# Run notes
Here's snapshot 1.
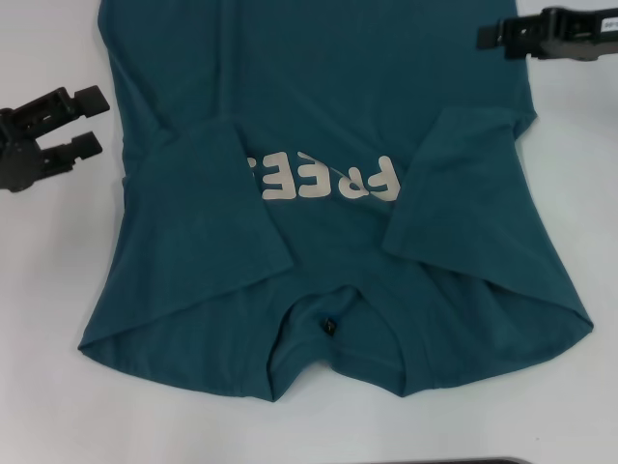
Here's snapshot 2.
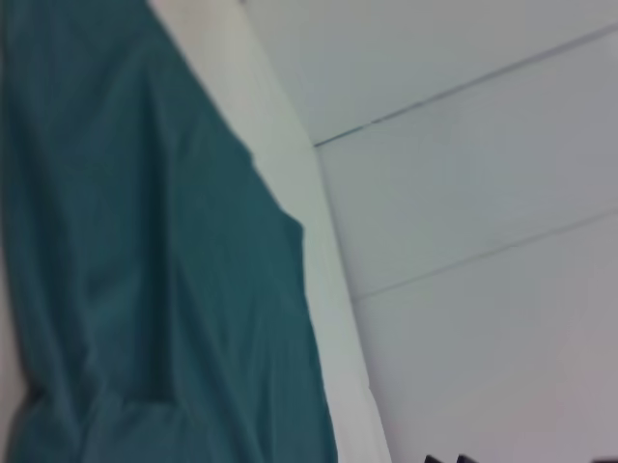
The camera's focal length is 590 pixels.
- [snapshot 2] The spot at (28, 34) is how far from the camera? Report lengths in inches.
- 13.4 in
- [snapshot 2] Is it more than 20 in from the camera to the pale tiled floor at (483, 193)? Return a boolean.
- True
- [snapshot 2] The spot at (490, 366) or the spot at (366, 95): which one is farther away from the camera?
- The spot at (366, 95)
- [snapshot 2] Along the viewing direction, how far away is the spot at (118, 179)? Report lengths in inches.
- 15.1 in
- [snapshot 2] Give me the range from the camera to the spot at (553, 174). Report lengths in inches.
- 41.9 in
